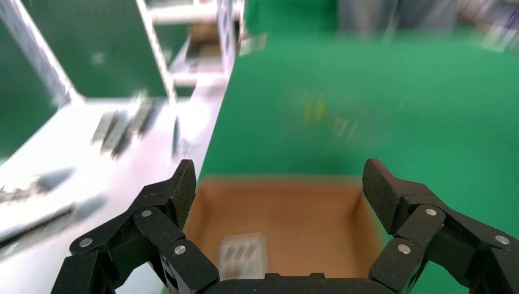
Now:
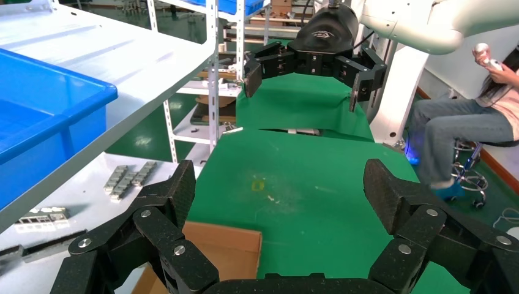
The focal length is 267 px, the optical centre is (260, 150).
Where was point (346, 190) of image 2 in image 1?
[448, 99]
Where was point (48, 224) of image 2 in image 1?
[21, 200]
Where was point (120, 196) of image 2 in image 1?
[115, 151]
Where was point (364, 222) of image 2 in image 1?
[497, 141]
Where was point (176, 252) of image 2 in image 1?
on the gripper
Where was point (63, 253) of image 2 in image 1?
[46, 242]
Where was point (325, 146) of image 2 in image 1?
[391, 44]
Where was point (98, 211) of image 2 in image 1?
[88, 175]
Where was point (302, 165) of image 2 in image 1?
[369, 72]
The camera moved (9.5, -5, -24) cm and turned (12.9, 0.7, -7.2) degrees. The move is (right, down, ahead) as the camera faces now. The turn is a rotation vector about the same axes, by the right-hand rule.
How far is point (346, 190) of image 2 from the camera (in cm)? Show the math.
Match in image 1: (448, 99)
Lens distortion: small
Without the rotation = (448, 99) rotated by (-12.9, -0.7, 7.2) degrees = (443, 183)
Disparity in x = 443 - 346 = 97 px
Pixels from centre = 443 - 260 = 183 px
Depth = (focal length · move right - pixels from centre · move ahead) / disparity = (267 · 9.5 - 183 · (-24)) / 97 = (2536.5 - (-4392)) / 97 = 6928.5 / 97 = 71.4 cm
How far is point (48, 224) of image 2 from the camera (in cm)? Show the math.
Match in image 1: (21, 200)
Lens distortion: small
Without the rotation = (21, 200) rotated by (-12.9, -0.7, 7.2) degrees = (-8, 233)
Disparity in x = -8 - 48 = -56 px
Pixels from centre = -8 - 260 = -268 px
Depth = (focal length · move right - pixels from centre · move ahead) / disparity = (267 · 9.5 - (-268) · (-24)) / (-56) = (2536.5 - 6432) / (-56) = -3895.5 / (-56) = 69.6 cm
